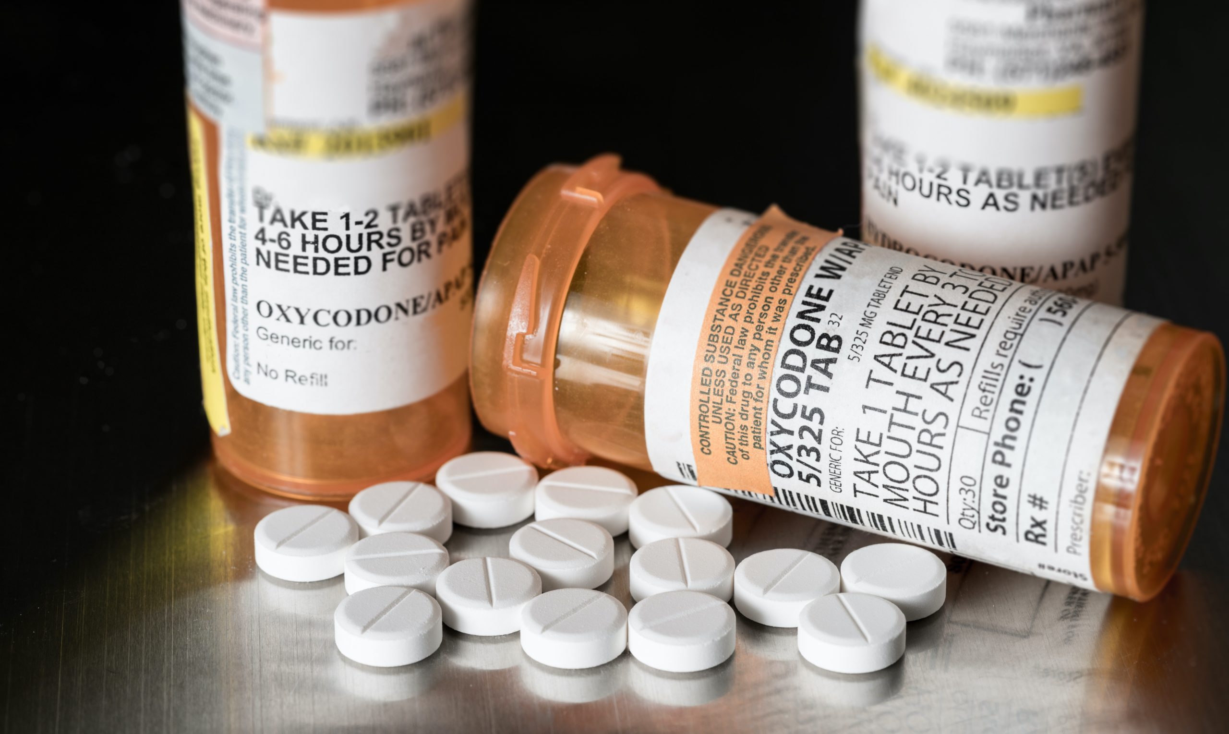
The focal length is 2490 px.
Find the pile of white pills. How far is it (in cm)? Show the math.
Location: (579, 570)
Endpoints: (255, 545), (943, 599)
Apparent size = √((943 − 255)² + (599 − 545)²) = 690 px
Physical size ≈ 7.0 cm
Distance = focal length × physical size / apparent size = 2490 × 7.0 / 690 = 25.3 cm
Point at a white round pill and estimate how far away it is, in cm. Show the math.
Location: (387, 626)
Endpoints: (333, 629), (440, 625)
Apparent size = √((440 − 333)² + (629 − 625)²) = 107 px
Physical size ≈ 1.0 cm
Distance = focal length × physical size / apparent size = 2490 × 1.0 / 107 = 23.3 cm
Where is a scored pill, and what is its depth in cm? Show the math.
Location: (850, 632)
Endpoints: (798, 632), (903, 633)
Apparent size = √((903 − 798)² + (633 − 632)²) = 105 px
Physical size ≈ 1.0 cm
Distance = focal length × physical size / apparent size = 2490 × 1.0 / 105 = 23.7 cm
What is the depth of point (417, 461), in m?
0.27
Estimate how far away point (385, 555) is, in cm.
25.3
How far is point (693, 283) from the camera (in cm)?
25.6
